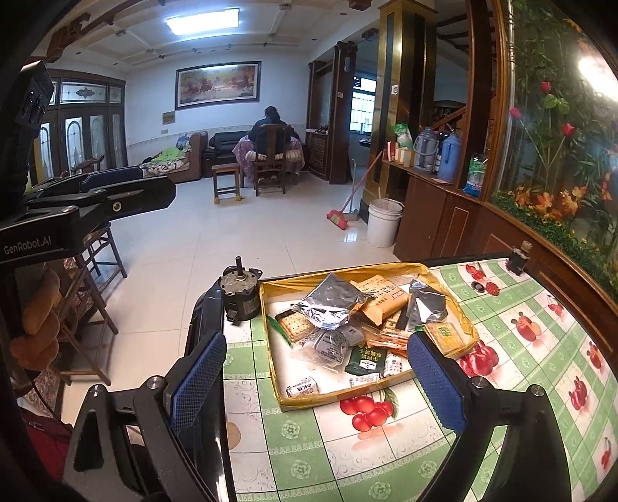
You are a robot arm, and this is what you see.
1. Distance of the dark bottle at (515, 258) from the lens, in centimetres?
49
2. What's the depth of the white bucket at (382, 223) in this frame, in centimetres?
199
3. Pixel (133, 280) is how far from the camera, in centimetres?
150
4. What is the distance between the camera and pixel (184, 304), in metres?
1.37
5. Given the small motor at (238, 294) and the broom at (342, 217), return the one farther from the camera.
broom
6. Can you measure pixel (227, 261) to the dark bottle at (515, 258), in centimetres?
181
